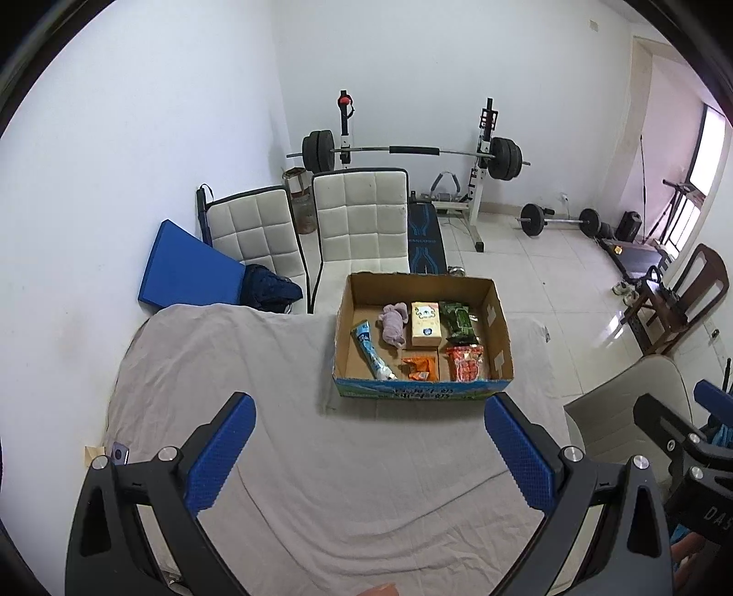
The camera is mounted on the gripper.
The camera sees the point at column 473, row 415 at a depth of 507mm.
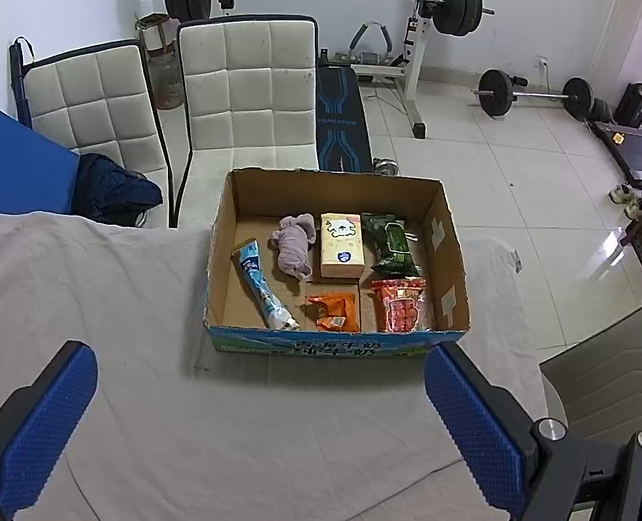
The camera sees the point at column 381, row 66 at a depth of 1993mm.
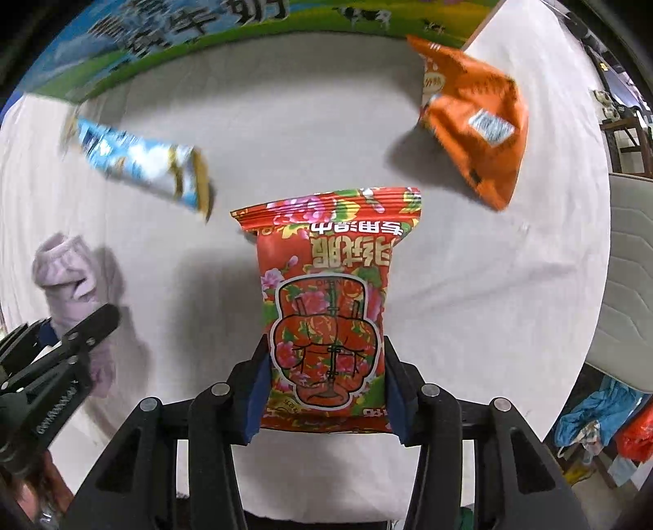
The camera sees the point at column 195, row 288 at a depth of 167mm.
